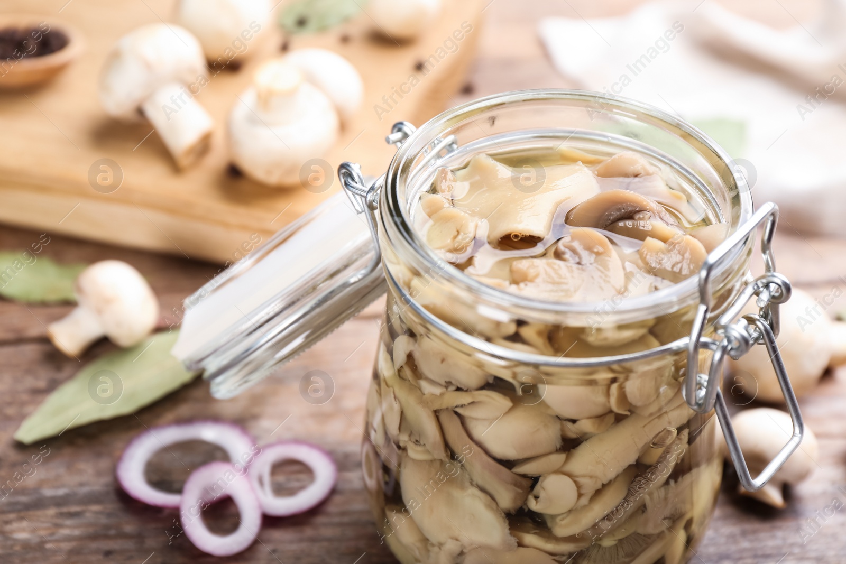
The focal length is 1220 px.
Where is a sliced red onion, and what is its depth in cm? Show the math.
Location: (172, 436)
Edges: (118, 477), (246, 431)
Size in pixels = √((246 − 118)² + (477 − 431)²) = 136 px
True size ≈ 4.1 cm
Distance from the camera = focal length × true size ÷ size in pixels = 1220 × 4.1 ÷ 136 = 36.8 cm
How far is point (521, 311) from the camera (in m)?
0.259
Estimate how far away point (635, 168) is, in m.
0.300
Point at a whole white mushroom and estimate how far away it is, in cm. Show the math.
Location: (160, 86)
Edges: (129, 32), (197, 157)
Size in pixels = √((197 − 129)² + (157 − 32)²) = 142 px
True size ≈ 5.4 cm
Distance from the camera = focal length × true size ÷ size in pixels = 1220 × 5.4 ÷ 142 = 46.4 cm
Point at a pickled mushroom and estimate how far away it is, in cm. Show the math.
Location: (520, 201)
Edges: (452, 200), (598, 191)
Size in pixels = √((598 − 452)² + (200 − 191)²) = 146 px
True size ≈ 3.5 cm
Distance from the camera = focal length × true size ÷ size in pixels = 1220 × 3.5 ÷ 146 = 29.2 cm
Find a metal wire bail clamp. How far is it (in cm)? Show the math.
Location: (742, 342)
Edges: (742, 483), (755, 212)
Size in pixels = √((755 − 742)² + (483 − 212)²) = 271 px
True size ≈ 6.2 cm
Distance from the camera = focal length × true size ÷ size in pixels = 1220 × 6.2 ÷ 271 = 27.9 cm
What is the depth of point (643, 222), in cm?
28.4
